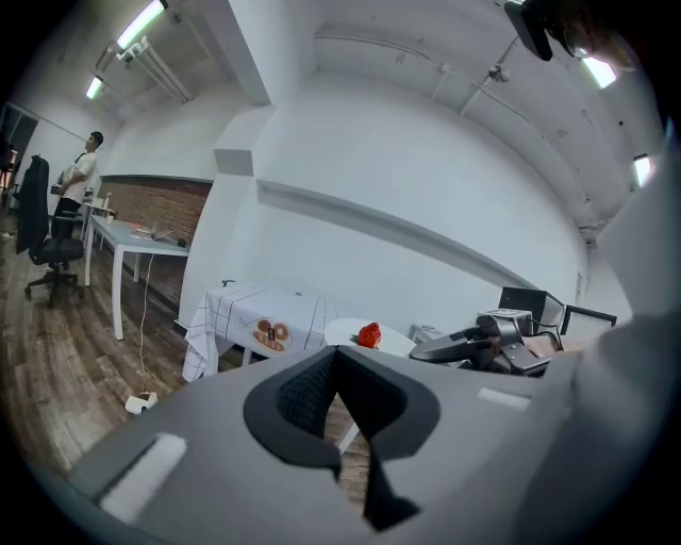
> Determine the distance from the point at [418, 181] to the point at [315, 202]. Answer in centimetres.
81.6 centimetres
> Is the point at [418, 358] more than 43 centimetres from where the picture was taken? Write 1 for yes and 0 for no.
0
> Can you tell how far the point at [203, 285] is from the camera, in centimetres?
104.5 centimetres
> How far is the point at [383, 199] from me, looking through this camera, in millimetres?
1051 millimetres
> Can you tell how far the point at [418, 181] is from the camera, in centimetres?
104.7 centimetres
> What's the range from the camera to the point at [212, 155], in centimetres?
113.2 centimetres
